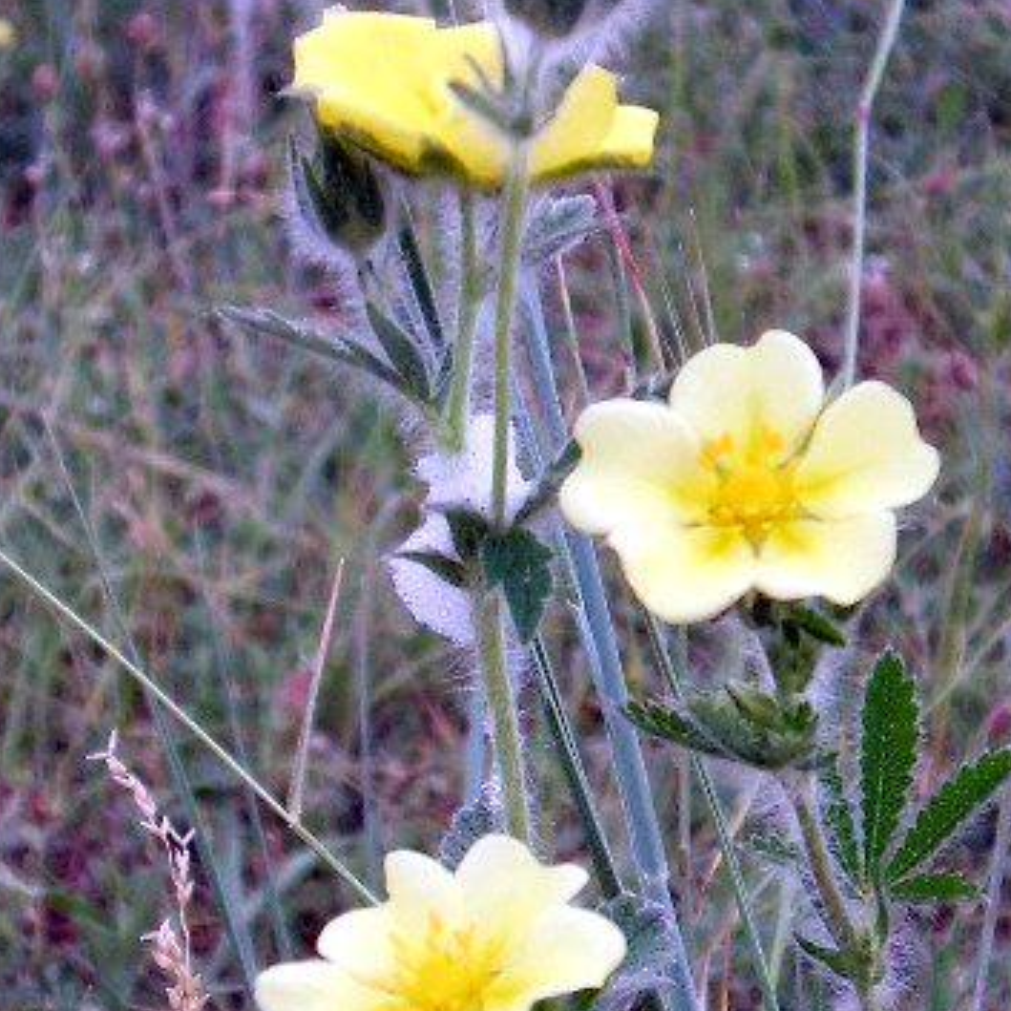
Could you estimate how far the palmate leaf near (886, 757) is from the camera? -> 0.224m.
